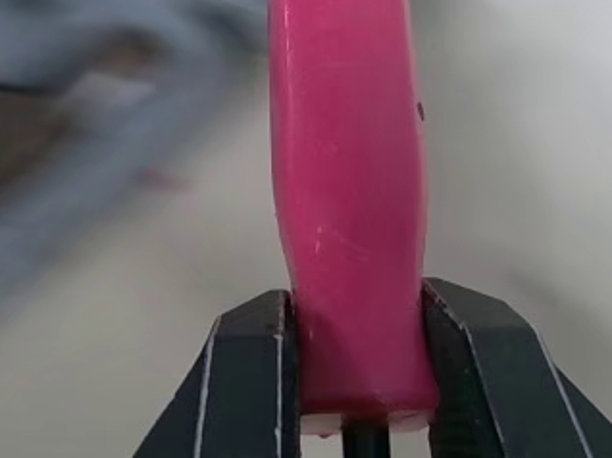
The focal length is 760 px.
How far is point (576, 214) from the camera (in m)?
0.15
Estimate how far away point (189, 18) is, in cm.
15.8
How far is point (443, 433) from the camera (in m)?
0.08
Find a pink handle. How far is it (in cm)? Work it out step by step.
Pixel: (345, 116)
Endpoints: (271, 138), (417, 130)
Size in the image = sqrt((417 - 271)**2 + (138 - 130)**2) = 146 px
Actual size ~ 1.9 cm
Distance = focal length * actual size / size in the image = 760 * 1.9 / 146 = 9.9 cm
